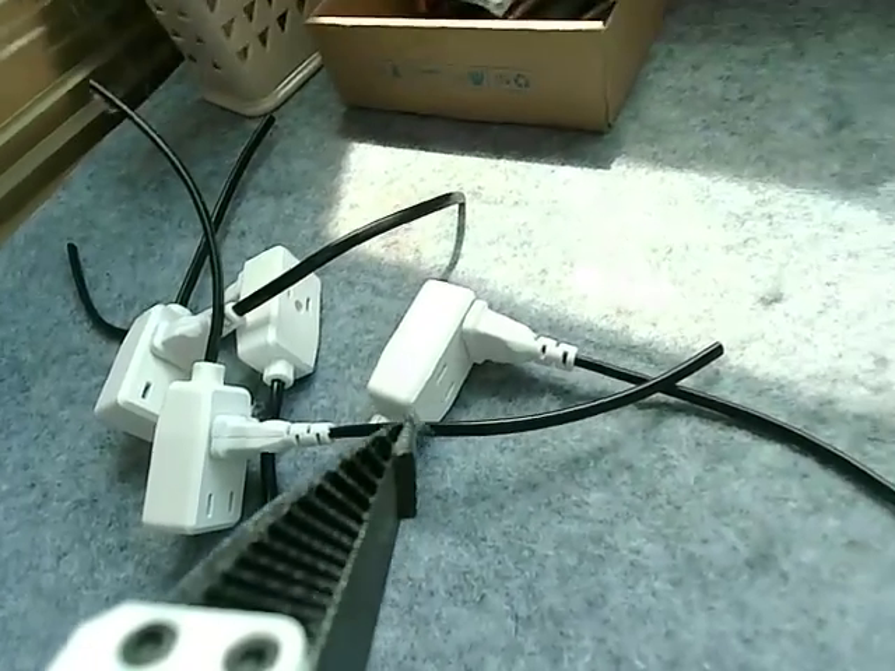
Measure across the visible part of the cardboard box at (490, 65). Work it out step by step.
Real size ≈ 15.5 cm
Opposite edges: (325, 65), (642, 65)
Size in the image = 642 - 325 = 317 px
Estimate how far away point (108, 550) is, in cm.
23.3
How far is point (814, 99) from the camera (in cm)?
25.8
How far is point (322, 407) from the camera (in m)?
0.241
